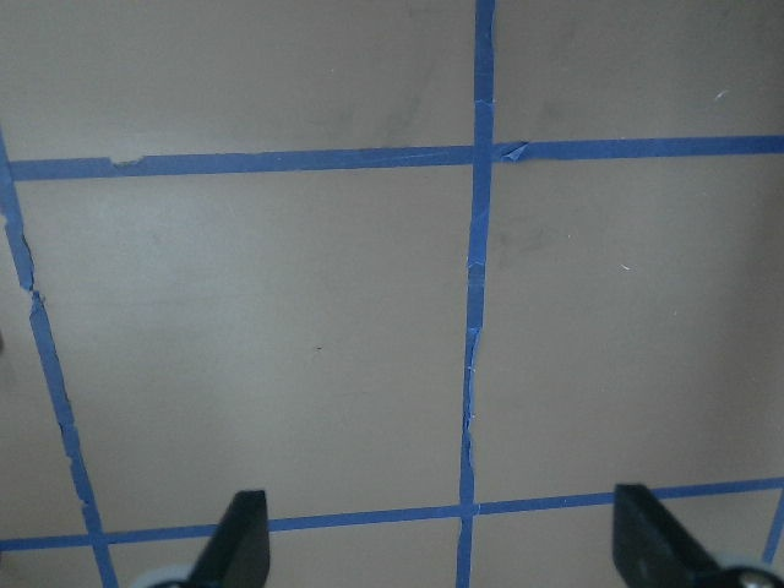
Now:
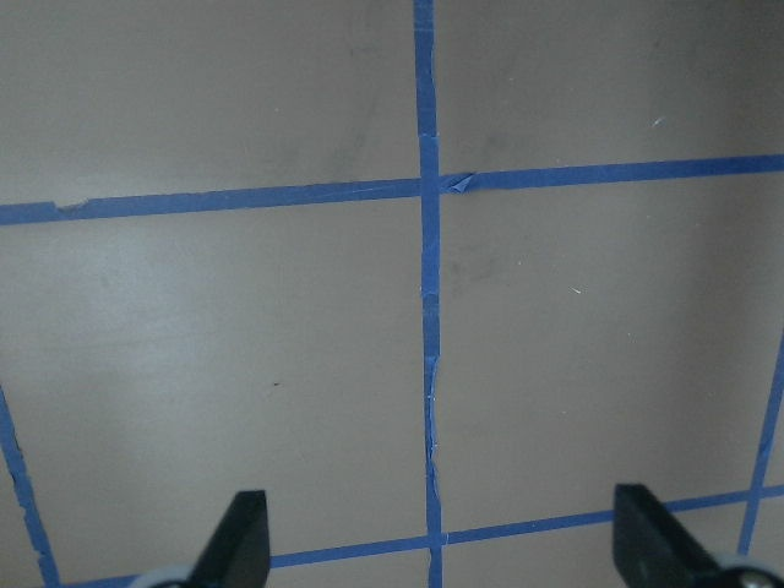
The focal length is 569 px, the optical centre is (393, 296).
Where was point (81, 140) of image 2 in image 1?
[138, 96]
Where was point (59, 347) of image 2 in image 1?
[109, 302]
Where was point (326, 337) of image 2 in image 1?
[370, 303]
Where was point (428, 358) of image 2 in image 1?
[470, 329]
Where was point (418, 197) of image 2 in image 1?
[470, 165]
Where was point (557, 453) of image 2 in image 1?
[594, 430]
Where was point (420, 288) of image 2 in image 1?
[467, 258]
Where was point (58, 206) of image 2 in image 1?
[113, 162]
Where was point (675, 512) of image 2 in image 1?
[708, 495]
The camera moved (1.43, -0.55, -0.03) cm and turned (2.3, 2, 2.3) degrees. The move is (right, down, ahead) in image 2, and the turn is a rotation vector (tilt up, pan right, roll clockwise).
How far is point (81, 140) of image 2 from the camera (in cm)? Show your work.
In image 1: (138, 96)
Lens distortion: small
Corrected for the turn = (138, 96) rotated by (-2.3, -2, -2.3) degrees = (110, 129)
Shift in x = 110 - 81 = 29 px
Pixels from centre = 110 - 393 = -283 px
Depth = (focal length · move right - pixels from centre · move ahead) / shift = (569 · 1.43 - (-283) · (-0.03)) / 29 = (813.67 - 8.49) / 29 = 805.18 / 29 = 27.8 cm
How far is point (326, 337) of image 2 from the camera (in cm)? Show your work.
In image 1: (370, 303)
Lens distortion: small
Corrected for the turn = (370, 303) rotated by (-2.3, -2, -2.3) degrees = (351, 327)
Shift in x = 351 - 326 = 25 px
Pixels from centre = 351 - 393 = -42 px
Depth = (focal length · move right - pixels from centre · move ahead) / shift = (569 · 1.43 - (-42) · (-0.03)) / 25 = (813.67 - 1.26) / 25 = 812.41 / 25 = 32.5 cm
